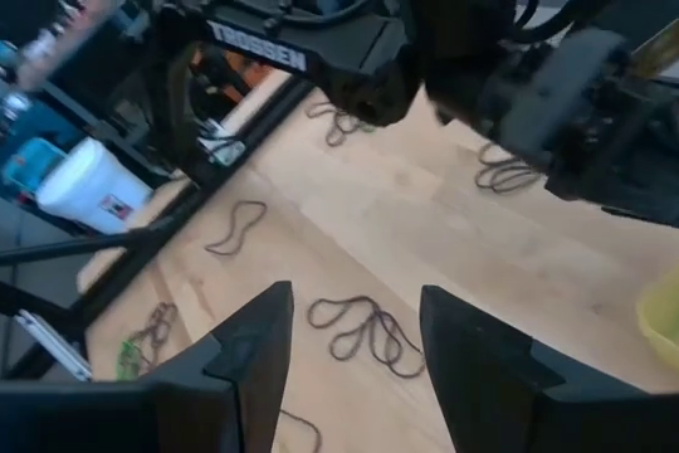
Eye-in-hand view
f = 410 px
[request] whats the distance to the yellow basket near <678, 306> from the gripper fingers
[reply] ~0.301 m
